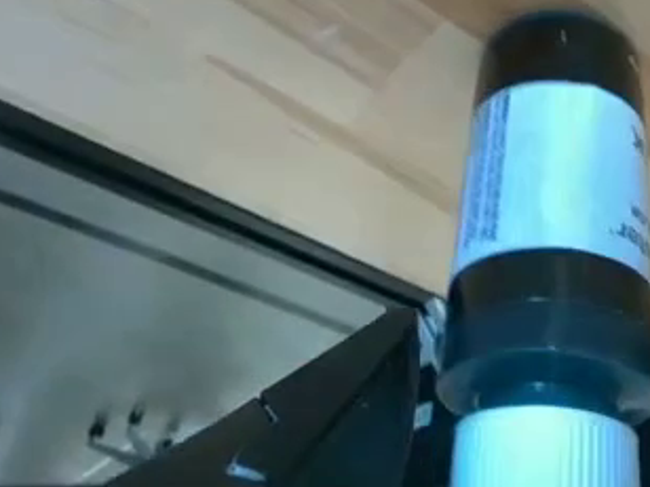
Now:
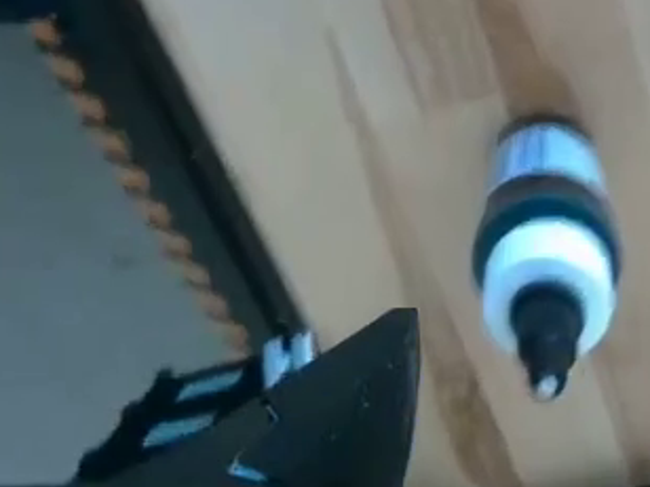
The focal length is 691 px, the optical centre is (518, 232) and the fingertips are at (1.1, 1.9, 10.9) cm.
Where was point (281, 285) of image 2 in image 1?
[361, 263]
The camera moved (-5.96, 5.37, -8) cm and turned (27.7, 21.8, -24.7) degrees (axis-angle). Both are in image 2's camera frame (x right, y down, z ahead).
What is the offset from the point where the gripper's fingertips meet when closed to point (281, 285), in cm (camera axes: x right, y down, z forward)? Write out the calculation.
In image 1: (361, 263)
Lens distortion: small
Corrected for the turn = (361, 263) rotated by (-27.7, -21.8, 24.7) degrees = (-89, 501)
Disparity in x = -89 - 281 = -370 px
Pixels from centre = -89 - 518 = -607 px
Depth = (focal length · move right - pixels from centre · move ahead) / disparity = (691 · (-5.96) - (-607) · (-8)) / (-370) = (-4118.36 - 4856) / (-370) = -8974.36 / (-370) = 24.3 cm
Right of the camera = (x - centre x) · depth / focal length = (281 - 518) · 24.3 / 691 = -8.3 cm
Down from the camera = (y - centre y) · depth / focal length = (285 - 232) · 24.3 / 691 = 1.9 cm
Offset = (right, down, depth) - fingertips = (-8.3, 1.9, 24.3) - (1.1, 1.9, 10.9) = (-9.4, 0.0, 13.4) cm
Between the fingers? no
